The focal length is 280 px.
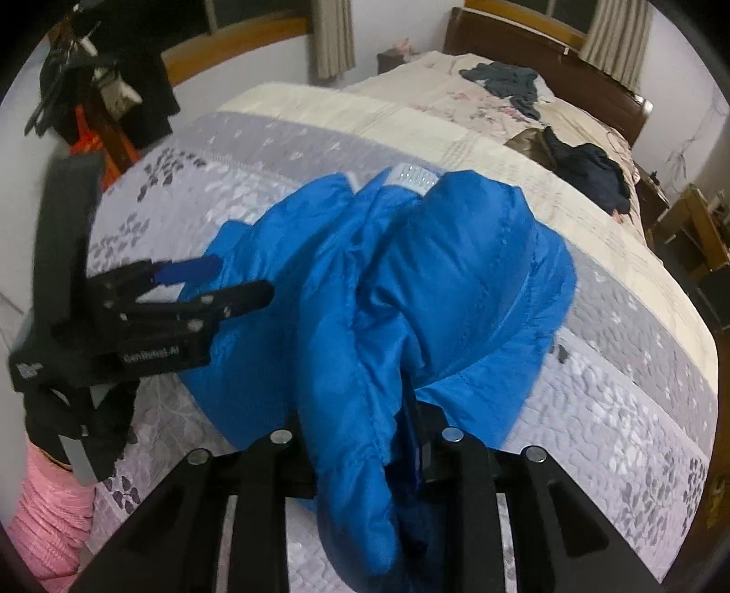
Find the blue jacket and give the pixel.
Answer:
(411, 292)

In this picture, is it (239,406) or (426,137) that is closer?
(239,406)

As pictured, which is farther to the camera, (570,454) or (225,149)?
(225,149)

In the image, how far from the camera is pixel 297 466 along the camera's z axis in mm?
76

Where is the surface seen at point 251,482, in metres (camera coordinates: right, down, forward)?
(-0.031, 0.046, 0.060)

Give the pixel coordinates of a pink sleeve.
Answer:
[50, 511]

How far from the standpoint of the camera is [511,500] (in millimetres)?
64

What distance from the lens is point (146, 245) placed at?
1.006ft

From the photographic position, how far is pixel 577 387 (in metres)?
0.230

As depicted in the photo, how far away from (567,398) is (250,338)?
30.5cm

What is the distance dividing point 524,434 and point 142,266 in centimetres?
35.5

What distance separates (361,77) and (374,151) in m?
2.164

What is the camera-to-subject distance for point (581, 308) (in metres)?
0.271

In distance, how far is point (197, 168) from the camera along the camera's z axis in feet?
1.216

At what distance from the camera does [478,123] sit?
106.1cm

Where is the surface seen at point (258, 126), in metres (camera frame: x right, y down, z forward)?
(-0.208, -0.356, 0.424)

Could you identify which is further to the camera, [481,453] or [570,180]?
[570,180]

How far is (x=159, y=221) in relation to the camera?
0.324 meters

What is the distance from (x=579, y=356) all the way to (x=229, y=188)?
0.506 meters
